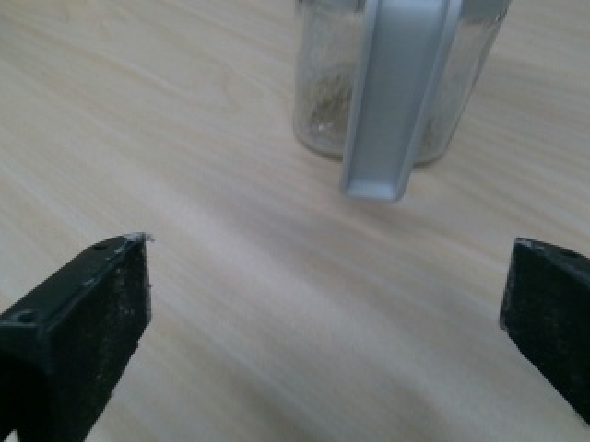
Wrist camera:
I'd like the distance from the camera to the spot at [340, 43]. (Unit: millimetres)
137 millimetres.

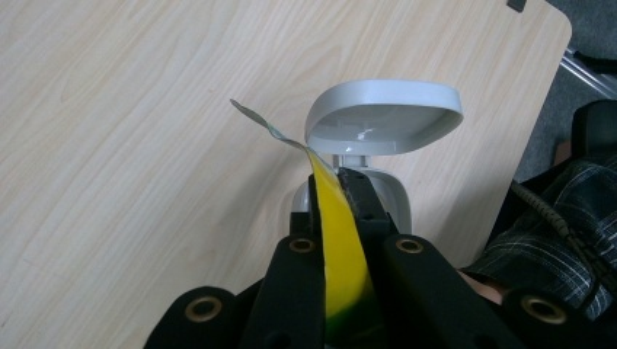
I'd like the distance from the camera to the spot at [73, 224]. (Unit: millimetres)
263 millimetres.

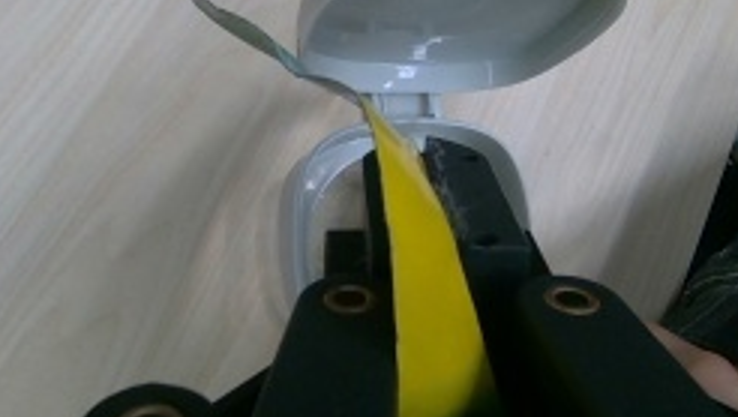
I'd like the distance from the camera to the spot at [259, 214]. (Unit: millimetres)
286 millimetres.

